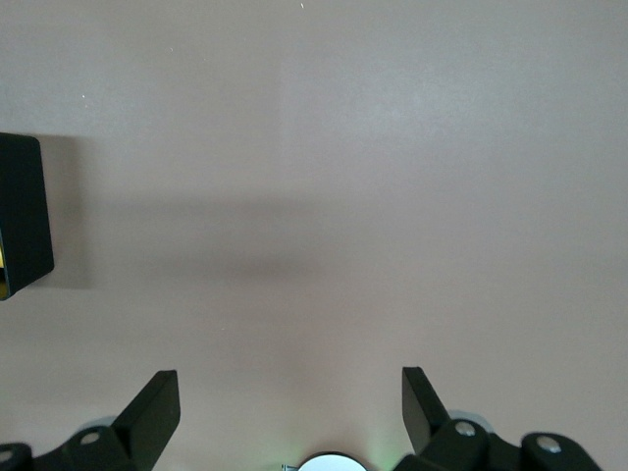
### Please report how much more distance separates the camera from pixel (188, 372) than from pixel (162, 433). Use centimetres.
54.1

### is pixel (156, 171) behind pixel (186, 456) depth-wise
no

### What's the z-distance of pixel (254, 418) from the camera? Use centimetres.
68.9

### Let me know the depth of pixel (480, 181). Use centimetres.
56.2

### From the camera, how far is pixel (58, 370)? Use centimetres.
69.1

